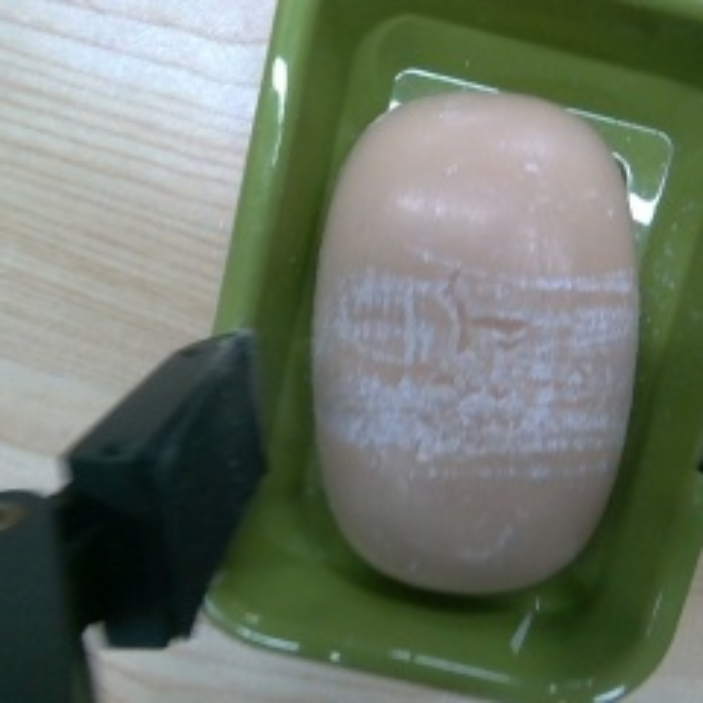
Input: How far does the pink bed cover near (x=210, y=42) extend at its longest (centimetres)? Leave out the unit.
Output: no pink bed cover in this image
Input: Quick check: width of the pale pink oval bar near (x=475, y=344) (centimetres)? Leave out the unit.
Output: 4.3
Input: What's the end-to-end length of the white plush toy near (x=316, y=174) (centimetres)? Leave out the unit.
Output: can't see any white plush toy
